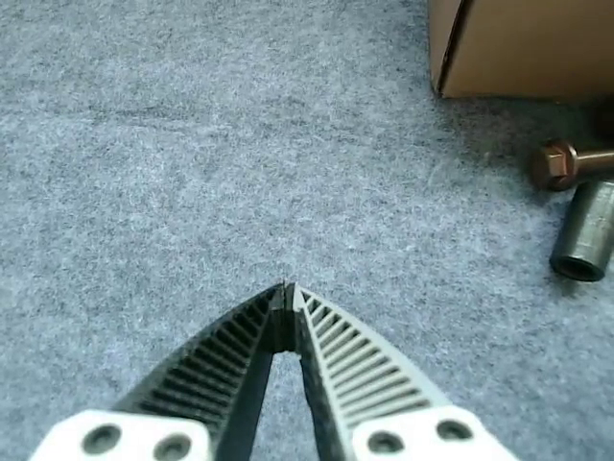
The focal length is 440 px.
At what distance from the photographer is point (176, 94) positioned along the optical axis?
194 millimetres

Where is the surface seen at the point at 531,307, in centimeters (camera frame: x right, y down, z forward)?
(8.1, 2.9, 15.2)

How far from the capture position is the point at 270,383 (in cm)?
14.7

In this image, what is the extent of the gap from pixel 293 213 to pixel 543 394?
105 mm

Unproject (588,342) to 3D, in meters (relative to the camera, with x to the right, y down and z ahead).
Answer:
(0.097, 0.039, 0.146)

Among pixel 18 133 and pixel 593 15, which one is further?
pixel 18 133

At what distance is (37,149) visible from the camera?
189 mm

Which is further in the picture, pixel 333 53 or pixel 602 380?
pixel 333 53

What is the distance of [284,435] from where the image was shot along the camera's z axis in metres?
0.14

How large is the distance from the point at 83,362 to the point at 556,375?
0.16m

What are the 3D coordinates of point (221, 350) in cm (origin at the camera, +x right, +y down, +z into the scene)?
(-1.8, 2.8, 9.8)

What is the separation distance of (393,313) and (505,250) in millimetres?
48

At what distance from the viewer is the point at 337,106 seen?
0.19 metres

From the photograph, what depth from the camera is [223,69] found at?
0.20 m

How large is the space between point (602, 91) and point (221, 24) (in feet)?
0.55

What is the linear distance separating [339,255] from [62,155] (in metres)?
0.12

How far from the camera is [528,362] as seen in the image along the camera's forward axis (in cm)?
14.5

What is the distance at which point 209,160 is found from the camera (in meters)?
0.18

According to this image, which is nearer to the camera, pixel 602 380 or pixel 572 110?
pixel 602 380

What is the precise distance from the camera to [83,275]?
6.55 inches

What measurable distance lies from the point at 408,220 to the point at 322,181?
0.120 ft
